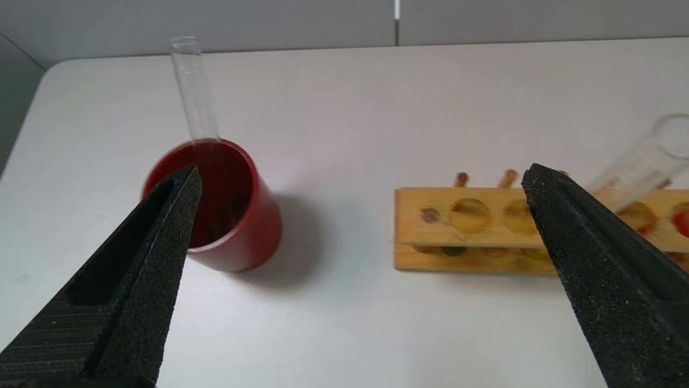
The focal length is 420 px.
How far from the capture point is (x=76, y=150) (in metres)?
0.412

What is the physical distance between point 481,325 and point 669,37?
1.041ft

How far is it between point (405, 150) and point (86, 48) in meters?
0.364

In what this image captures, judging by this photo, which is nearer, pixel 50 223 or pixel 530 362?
pixel 530 362

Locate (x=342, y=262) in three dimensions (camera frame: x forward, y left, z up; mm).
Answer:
(340, 2, -56)

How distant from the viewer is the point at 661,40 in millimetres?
384

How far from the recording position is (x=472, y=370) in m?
0.299

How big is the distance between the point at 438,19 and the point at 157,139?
29.2 cm

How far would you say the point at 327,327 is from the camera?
0.321 metres

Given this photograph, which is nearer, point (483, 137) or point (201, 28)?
point (483, 137)

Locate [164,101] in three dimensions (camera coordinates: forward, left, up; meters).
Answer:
(0.424, 0.188, 0.096)

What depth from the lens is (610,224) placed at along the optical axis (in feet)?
0.304

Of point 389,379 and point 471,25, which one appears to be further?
point 471,25

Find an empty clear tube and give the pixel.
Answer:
(192, 90)

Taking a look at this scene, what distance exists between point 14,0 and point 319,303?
1.318 feet

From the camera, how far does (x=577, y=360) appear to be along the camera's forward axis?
0.968 ft

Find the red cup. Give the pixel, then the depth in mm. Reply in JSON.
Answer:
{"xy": [244, 232], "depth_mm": 268}

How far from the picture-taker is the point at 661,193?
24.6 cm

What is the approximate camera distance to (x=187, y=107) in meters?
0.256
